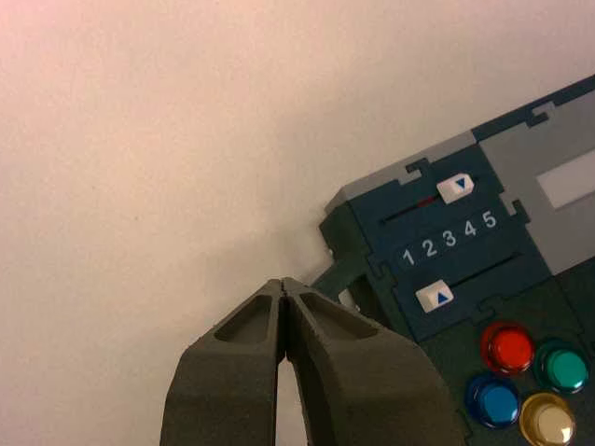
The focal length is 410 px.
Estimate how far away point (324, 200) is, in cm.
35.6
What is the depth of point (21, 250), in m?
0.355
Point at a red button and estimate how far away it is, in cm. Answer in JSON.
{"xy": [507, 343], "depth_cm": 24.5}
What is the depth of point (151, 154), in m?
0.367
